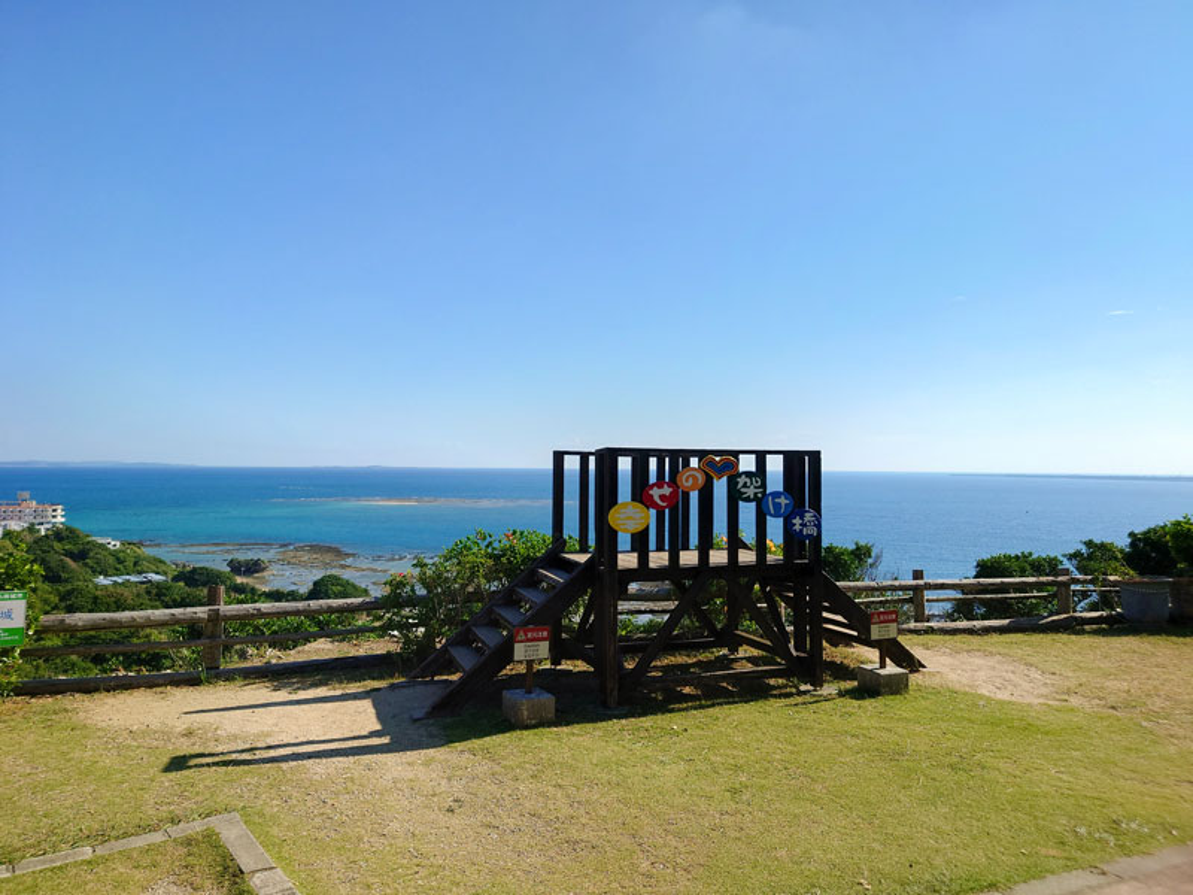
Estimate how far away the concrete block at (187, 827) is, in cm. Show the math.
Endpoints: (166, 833), (207, 821)
True span: about 28.0 cm
Span in the image = sqrt((207 - 166)^2 + (833 - 821)^2) = 43 px
Focal length: about 690 px
Distance from the camera = focal length * true span / span in the image = 690 * 28.0 / 43 = 449.3 cm
